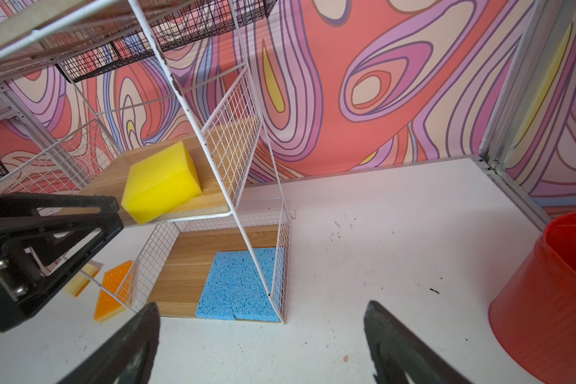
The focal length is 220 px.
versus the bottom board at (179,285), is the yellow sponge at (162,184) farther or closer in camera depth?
Closer.
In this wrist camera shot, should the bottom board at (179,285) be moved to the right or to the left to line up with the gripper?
Right.
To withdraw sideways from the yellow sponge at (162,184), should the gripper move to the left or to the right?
Right.
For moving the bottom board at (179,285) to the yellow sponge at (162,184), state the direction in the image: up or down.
Up.
